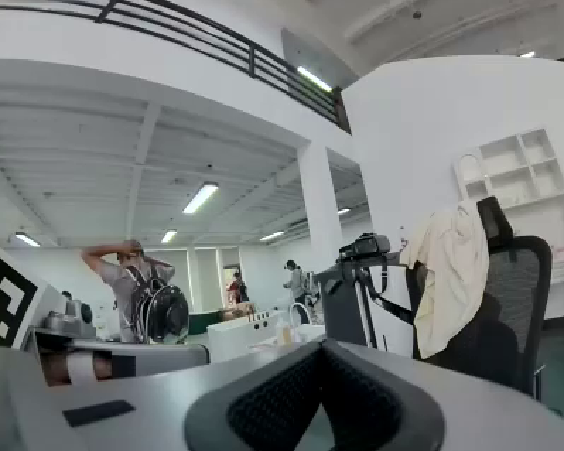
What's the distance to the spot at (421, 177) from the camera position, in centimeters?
204.4 cm.
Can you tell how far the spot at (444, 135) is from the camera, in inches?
72.4 in.
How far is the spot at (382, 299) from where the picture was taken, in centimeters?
108.3 cm.
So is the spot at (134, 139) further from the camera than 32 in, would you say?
Yes.
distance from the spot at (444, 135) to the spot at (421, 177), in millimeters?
554 mm.
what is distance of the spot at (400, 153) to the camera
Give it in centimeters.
224.9 cm.
